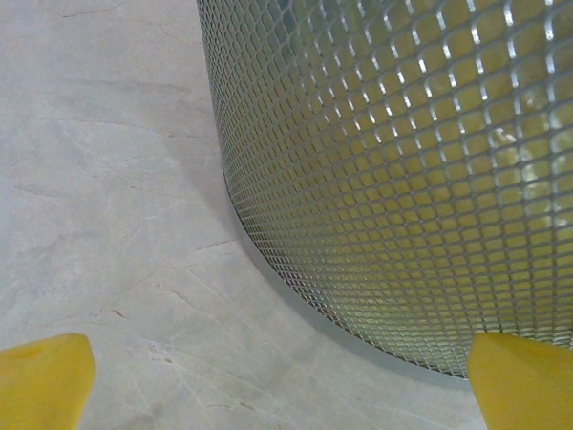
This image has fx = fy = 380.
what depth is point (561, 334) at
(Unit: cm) 9.0 cm
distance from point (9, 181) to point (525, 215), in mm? 204 mm
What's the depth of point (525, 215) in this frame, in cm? 7.0 cm
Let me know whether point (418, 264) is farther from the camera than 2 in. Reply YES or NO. YES
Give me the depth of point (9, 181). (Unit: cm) 17.2 cm
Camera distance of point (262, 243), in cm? 14.9 cm
